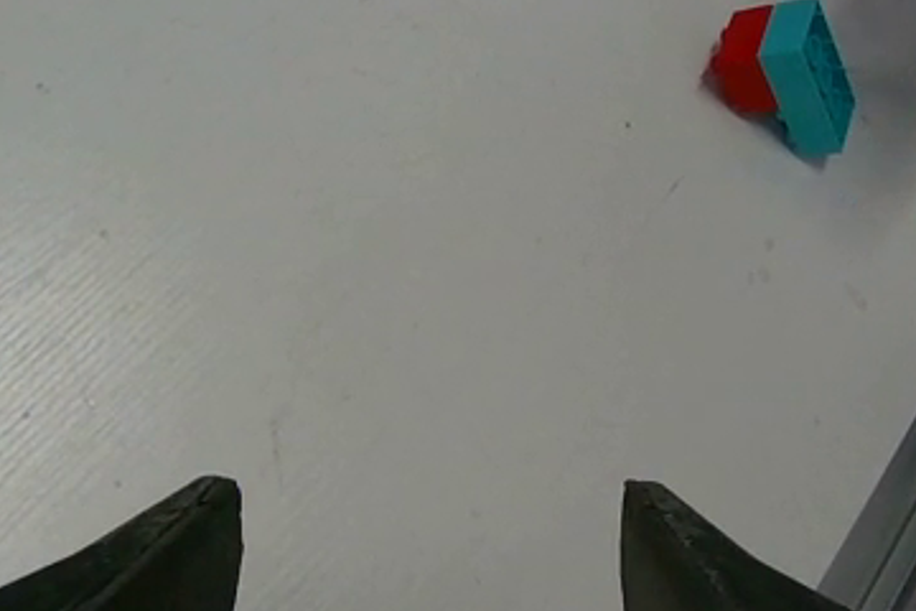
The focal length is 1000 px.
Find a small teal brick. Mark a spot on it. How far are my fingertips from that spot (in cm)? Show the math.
Where the fingertips would meet: at (425, 504), depth ≈ 14.9 cm
Small teal brick: at (800, 57), depth ≈ 41.4 cm
Ahead = object depth - fingertip depth = 41.4 - 14.9 = 26.5 cm
Right of the fingertips ≈ 14.6 cm
Down from the fingertips ≈ -15.6 cm
Straight-line distance = √(ahead² + right² + down²) = √(26.5² + 14.6² + (-15.6)²) = 34.0 cm
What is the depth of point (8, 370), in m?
0.31
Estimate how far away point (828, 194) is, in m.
0.47
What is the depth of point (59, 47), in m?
0.34
